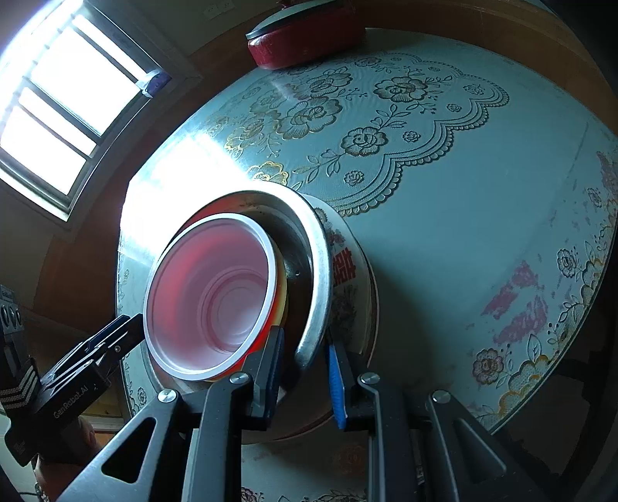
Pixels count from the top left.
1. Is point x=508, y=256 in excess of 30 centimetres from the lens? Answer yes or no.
no
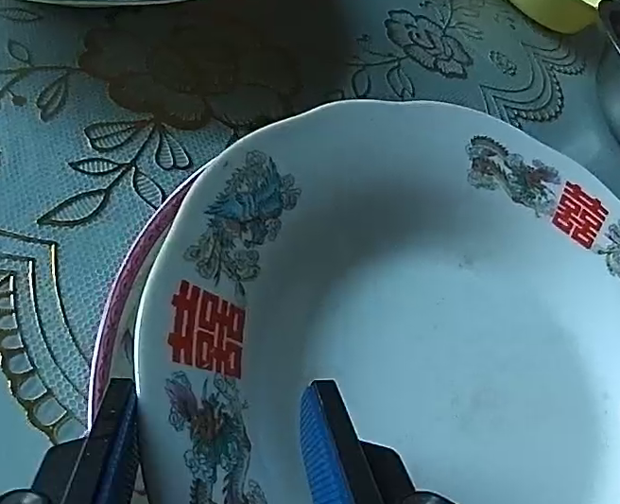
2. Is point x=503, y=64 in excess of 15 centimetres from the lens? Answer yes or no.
yes
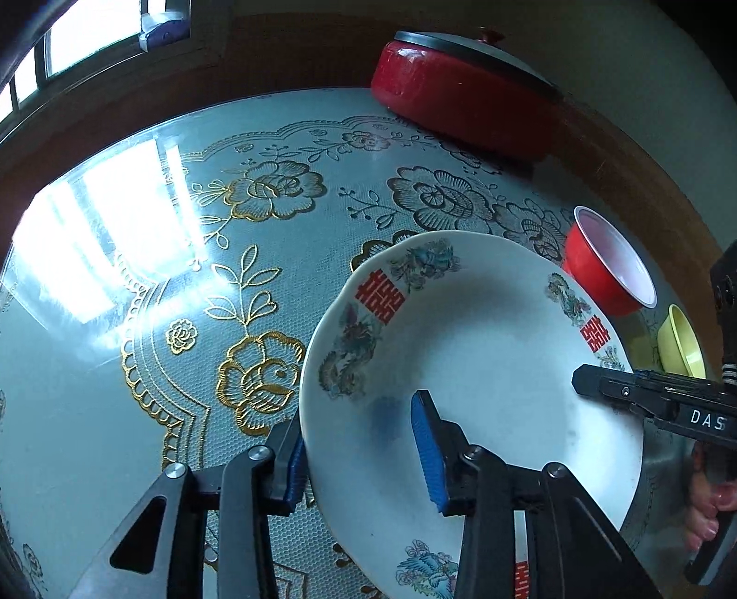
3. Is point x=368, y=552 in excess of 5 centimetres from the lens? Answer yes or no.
yes
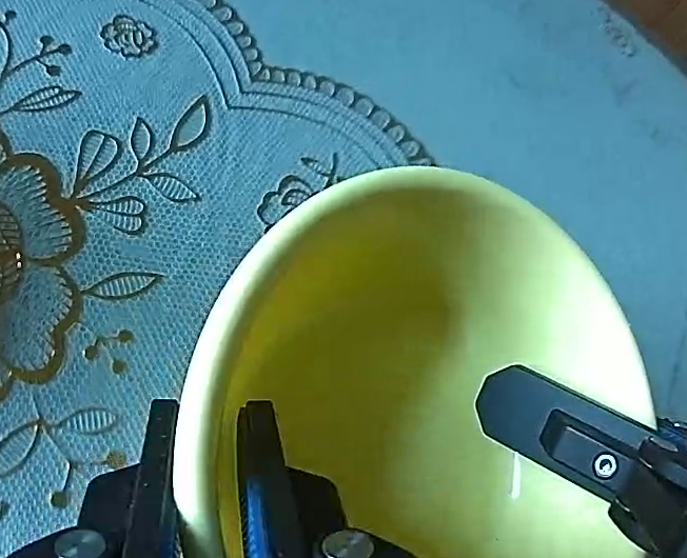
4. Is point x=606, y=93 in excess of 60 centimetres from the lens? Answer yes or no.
no
